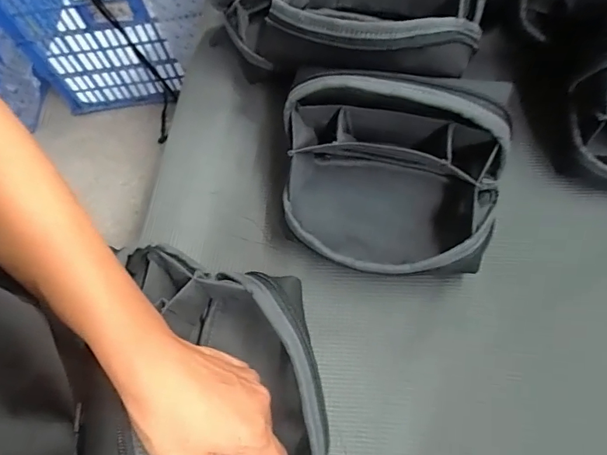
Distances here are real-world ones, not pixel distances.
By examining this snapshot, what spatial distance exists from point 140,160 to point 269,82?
129.9 centimetres

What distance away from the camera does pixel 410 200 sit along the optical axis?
35.7 centimetres

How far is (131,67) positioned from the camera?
62.40 inches

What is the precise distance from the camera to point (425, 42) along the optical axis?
12.31 inches

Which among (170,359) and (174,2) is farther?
(174,2)

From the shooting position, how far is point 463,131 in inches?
12.63

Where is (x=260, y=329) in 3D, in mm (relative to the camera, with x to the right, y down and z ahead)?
(-33, 78, 346)

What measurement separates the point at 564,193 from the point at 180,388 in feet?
1.133

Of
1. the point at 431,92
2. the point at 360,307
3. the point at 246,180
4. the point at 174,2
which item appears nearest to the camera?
the point at 431,92

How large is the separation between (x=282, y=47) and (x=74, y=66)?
148.5 cm

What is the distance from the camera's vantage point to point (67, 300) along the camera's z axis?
244 mm

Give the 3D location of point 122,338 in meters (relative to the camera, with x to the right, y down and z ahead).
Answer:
(-0.097, 0.060, 0.244)

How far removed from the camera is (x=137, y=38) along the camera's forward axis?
148.5 cm

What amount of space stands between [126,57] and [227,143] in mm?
1307

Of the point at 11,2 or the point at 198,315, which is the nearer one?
the point at 198,315

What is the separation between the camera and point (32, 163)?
0.815ft

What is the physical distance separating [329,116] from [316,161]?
39 millimetres

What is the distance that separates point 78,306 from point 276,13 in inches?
9.56

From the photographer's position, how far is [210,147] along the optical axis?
45.8 cm

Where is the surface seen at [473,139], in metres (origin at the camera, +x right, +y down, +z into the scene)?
(0.125, -0.065, 0.327)

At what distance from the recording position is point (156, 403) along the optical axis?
23.7 centimetres

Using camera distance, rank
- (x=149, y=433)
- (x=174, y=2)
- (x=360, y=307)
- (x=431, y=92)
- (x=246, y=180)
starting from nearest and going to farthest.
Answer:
(x=149, y=433) < (x=431, y=92) < (x=360, y=307) < (x=246, y=180) < (x=174, y=2)

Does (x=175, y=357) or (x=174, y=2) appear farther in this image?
(x=174, y=2)
